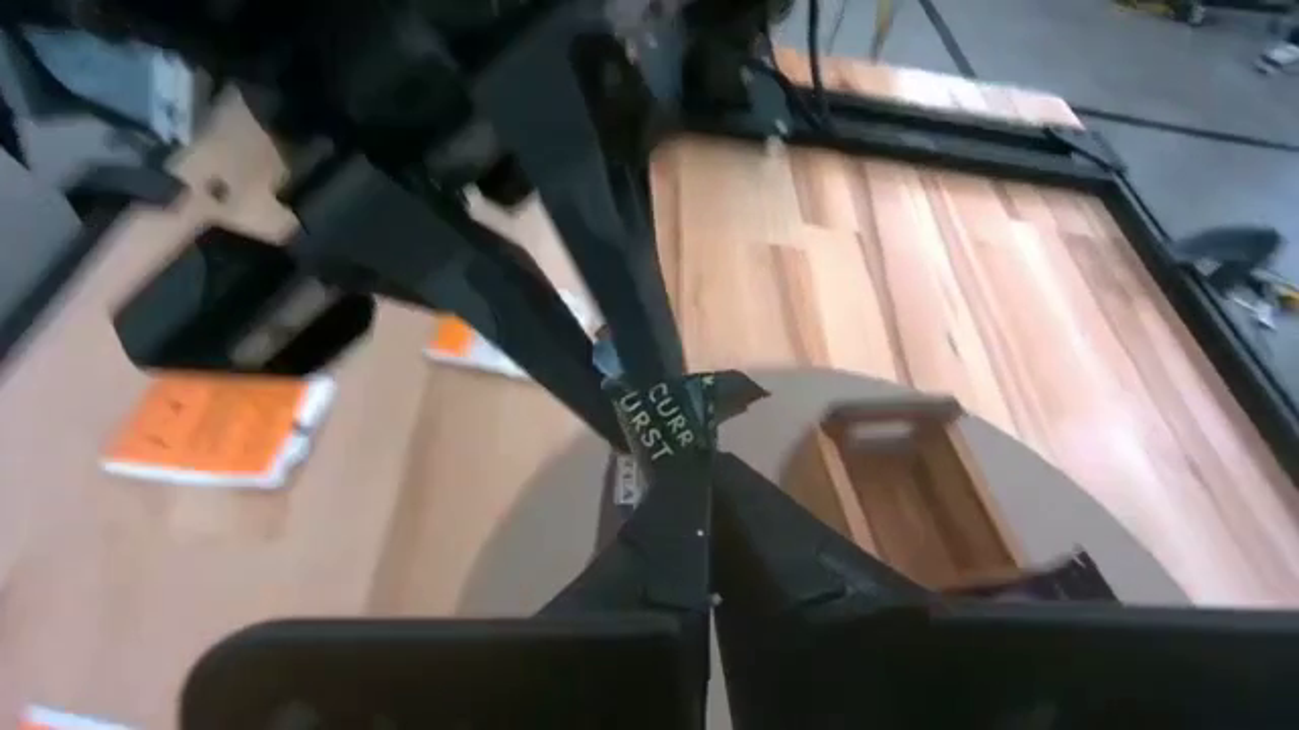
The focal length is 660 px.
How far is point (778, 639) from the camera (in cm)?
6.7
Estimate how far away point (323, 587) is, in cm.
27.7
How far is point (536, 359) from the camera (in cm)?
13.9
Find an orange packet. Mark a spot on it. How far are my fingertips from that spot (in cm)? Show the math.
Where the fingertips would meet: at (709, 480), depth ≈ 10.9 cm
Orange packet: at (214, 432), depth ≈ 30.9 cm
Ahead = object depth − fingertip depth = 30.9 − 10.9 = 20.0 cm
Right of the fingertips ≈ -21.4 cm
Down from the fingertips ≈ 1.2 cm
Distance = √(ahead² + right² + down²) = √(20.0² + (-21.4)² + 1.2²) = 29.3 cm
